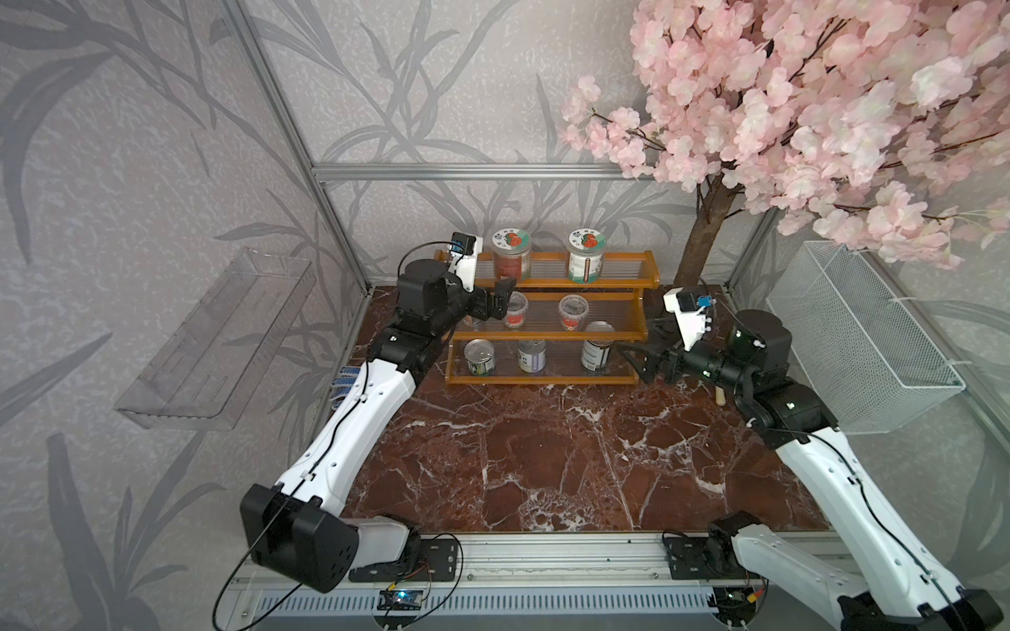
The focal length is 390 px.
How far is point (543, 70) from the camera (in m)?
0.817
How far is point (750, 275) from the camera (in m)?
1.193
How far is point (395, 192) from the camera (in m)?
1.029
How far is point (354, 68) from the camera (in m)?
0.803
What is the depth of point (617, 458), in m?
0.880
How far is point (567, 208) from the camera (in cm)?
107.1
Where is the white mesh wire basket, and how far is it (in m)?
(869, 355), 0.630 m
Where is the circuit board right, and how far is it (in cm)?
(739, 601), 73.8 cm
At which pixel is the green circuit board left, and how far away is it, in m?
(392, 599), 0.711 m
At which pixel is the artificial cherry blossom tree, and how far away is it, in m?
(885, 126), 0.598 m
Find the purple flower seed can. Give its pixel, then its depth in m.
(532, 354), 0.957 m
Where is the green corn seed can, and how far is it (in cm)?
(478, 353), 97.4 cm
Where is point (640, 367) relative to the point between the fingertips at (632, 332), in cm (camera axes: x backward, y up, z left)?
5.5, -5.4, 0.1
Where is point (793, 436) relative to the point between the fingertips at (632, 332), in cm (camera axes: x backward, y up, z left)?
21.3, -11.5, -13.5
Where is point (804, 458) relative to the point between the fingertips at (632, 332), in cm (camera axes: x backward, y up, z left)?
21.8, -14.0, -14.5
